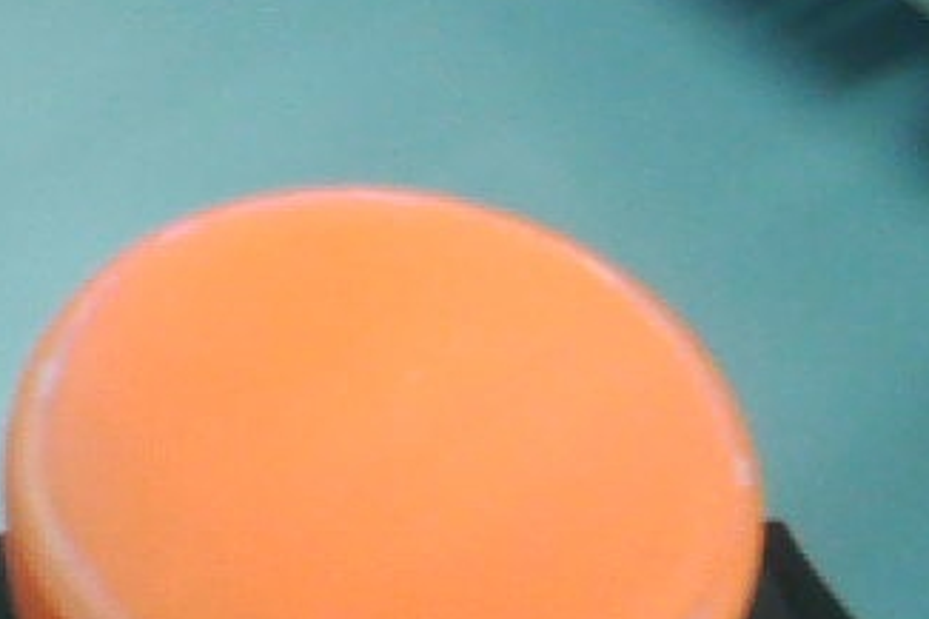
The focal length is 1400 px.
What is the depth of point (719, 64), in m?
1.681
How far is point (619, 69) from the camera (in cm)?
170.9
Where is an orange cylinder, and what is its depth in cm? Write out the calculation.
Pixel: (383, 492)
Endpoints: (9, 576), (753, 576)
Size in pixels = 753 - 9 = 744 px
Real size ≈ 4.2 cm
Distance from the camera = focal length * real size / size in pixels = 1400 * 4.2 / 744 = 7.9 cm
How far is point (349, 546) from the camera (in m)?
0.079
